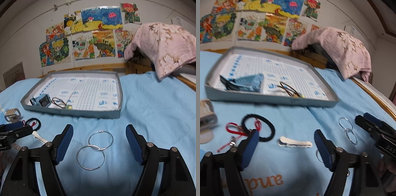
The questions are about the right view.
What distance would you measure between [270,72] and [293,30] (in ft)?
3.304

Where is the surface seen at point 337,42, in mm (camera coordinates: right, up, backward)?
(265, 366, -508)

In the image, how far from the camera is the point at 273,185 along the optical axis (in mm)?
71

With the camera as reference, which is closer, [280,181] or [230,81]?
[280,181]

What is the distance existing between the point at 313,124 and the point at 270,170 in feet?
0.411

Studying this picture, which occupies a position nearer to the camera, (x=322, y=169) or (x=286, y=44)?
(x=322, y=169)

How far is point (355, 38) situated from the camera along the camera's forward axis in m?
0.519

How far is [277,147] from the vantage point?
121 mm

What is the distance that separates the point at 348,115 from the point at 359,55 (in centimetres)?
48.8

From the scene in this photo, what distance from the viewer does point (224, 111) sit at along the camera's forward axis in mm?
132

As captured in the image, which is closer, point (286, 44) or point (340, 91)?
point (340, 91)

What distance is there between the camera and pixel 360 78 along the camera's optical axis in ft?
2.244

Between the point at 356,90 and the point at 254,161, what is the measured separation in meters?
0.460

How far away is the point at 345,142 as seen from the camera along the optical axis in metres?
0.162

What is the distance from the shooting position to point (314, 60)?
0.842m

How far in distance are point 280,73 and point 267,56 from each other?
4.46 inches

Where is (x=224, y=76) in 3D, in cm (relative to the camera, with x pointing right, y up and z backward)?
(-17.7, 5.9, -18.0)

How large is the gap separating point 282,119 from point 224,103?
0.398 ft

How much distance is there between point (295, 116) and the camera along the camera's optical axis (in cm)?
19.5

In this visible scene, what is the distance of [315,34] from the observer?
634 millimetres

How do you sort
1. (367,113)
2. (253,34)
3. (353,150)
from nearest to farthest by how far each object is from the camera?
(353,150), (367,113), (253,34)

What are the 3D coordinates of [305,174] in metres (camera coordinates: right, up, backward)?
(0.014, -0.099, -0.095)

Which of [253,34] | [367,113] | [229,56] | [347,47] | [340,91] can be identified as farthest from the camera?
[253,34]
